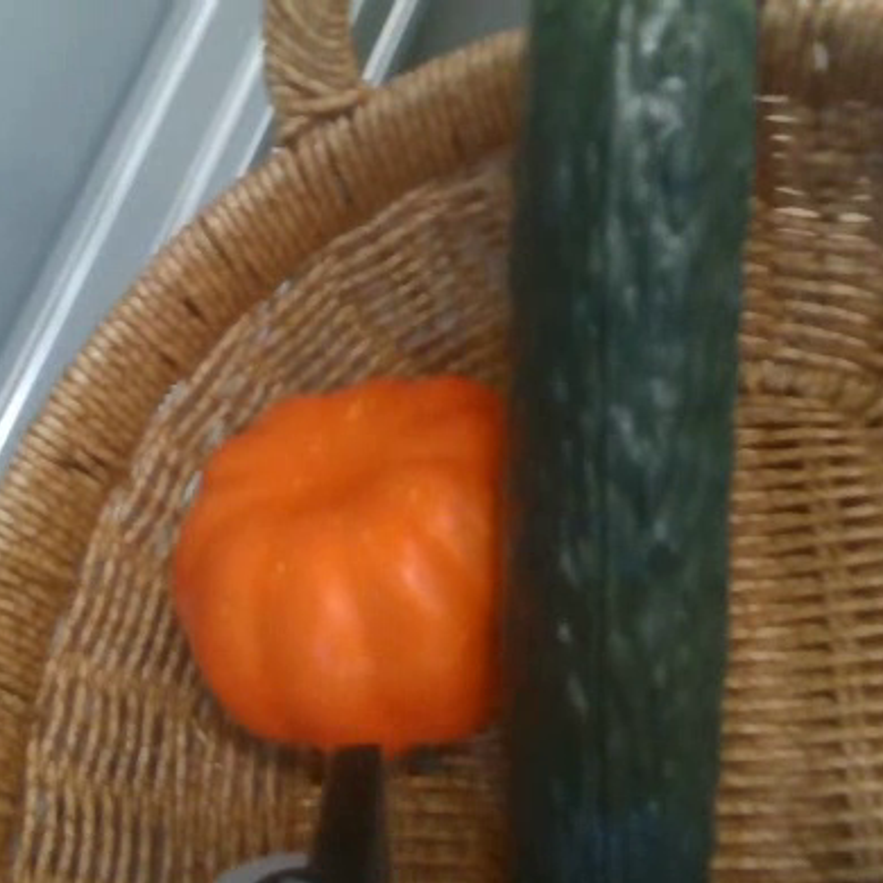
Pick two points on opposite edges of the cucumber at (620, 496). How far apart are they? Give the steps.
True span ≈ 3.4 cm
Edges: (516, 491), (728, 502)
Span in the image = √((728 - 516)² + (502 - 491)²) = 212 px
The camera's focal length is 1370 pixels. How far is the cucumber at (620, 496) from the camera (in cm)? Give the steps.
Distance = focal length × true span / span in the image = 1370 × 3.4 / 212 = 22.0 cm
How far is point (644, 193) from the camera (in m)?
0.21
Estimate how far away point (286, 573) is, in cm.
24.1
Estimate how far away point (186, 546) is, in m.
0.26
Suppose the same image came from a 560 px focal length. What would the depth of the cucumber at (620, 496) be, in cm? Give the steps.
Distance = focal length × true span / span in the image = 560 × 3.4 / 212 = 9.0 cm
